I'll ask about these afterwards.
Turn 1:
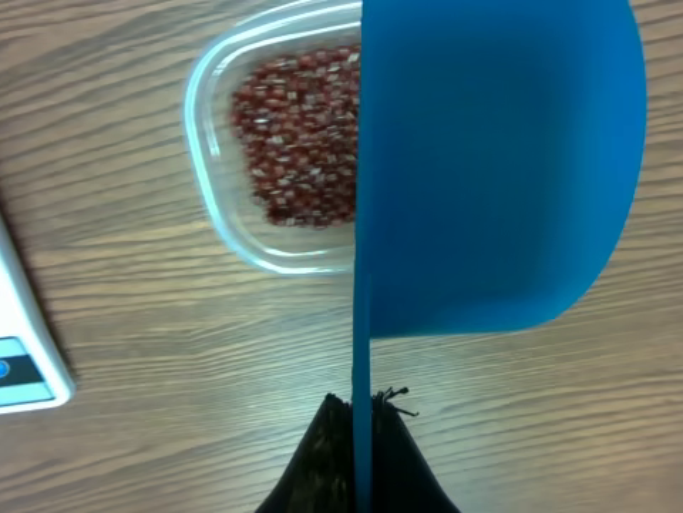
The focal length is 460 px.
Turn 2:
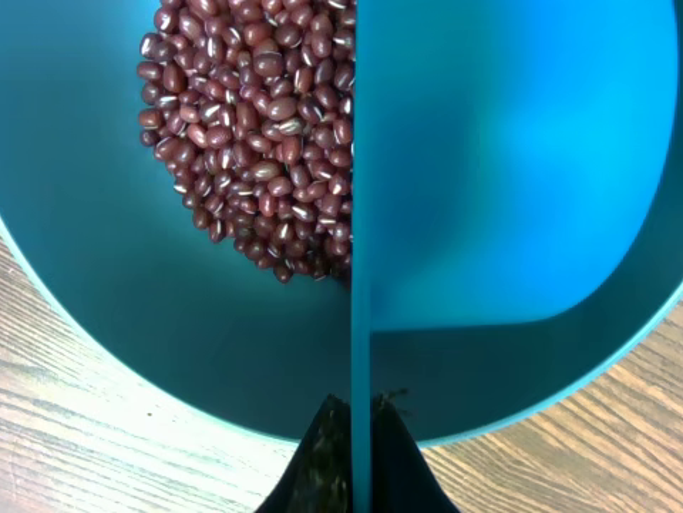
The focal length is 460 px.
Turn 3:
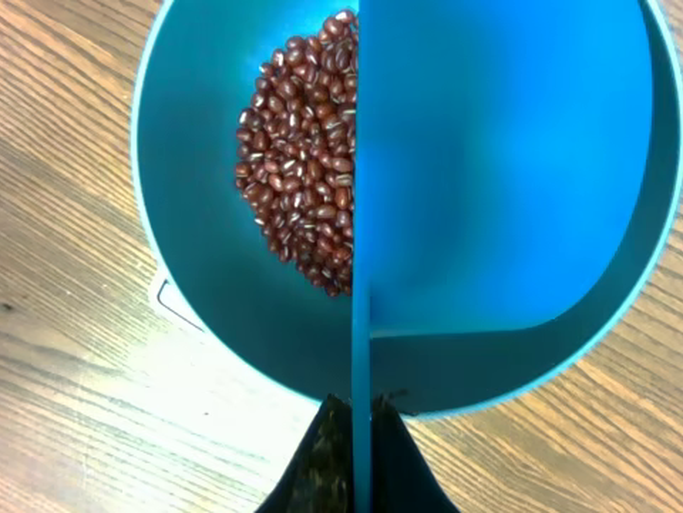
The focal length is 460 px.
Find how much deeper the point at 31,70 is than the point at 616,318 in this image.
4.6in
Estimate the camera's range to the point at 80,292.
11.2in
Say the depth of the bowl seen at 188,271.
6.5in
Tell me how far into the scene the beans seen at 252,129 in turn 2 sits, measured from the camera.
5.5in
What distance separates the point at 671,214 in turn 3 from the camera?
5.0in
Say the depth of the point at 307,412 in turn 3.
11.1in
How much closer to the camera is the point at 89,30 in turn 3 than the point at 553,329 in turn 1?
2.5in
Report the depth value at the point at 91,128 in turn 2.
5.2in
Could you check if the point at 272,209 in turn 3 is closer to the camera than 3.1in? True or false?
false
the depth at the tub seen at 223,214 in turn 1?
8.7in
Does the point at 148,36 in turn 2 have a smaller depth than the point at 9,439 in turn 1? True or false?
true
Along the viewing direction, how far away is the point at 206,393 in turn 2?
4.9in
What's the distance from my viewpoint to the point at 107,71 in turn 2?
5.2in
